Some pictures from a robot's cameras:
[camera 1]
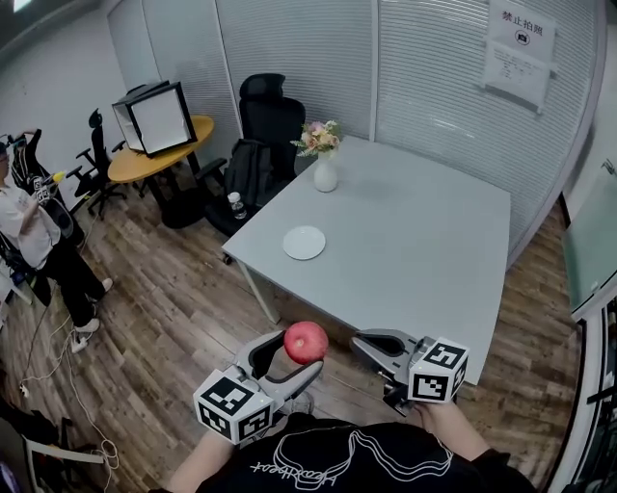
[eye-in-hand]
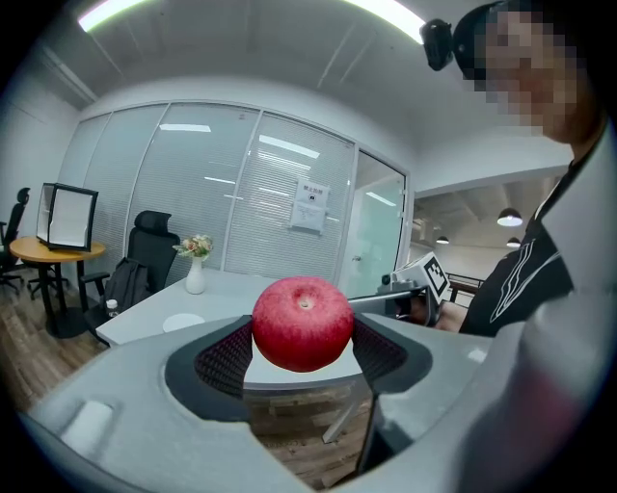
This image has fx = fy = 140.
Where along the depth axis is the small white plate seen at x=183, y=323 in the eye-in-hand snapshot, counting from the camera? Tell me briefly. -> Approximately 40.5 cm.
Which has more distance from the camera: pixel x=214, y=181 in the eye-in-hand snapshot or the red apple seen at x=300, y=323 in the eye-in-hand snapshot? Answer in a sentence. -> Pixel x=214, y=181 in the eye-in-hand snapshot, it's more distant.
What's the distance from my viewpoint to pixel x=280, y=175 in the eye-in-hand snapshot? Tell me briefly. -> Estimated at 133.6 cm.
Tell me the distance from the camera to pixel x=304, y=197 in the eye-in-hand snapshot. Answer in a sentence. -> It's roughly 140.4 cm from the lens.
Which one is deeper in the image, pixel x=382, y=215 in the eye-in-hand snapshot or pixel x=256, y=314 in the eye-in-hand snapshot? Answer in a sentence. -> It's pixel x=382, y=215 in the eye-in-hand snapshot.
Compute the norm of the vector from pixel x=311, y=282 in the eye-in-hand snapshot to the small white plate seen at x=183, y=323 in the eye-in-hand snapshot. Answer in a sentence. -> It comes to 61.7 cm.
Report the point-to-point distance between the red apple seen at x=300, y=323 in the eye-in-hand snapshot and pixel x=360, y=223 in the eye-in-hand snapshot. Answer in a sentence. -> They're about 176.0 cm apart.
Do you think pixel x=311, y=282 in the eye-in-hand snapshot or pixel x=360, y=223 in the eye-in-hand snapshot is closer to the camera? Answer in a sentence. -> Pretty sure it's pixel x=311, y=282 in the eye-in-hand snapshot.
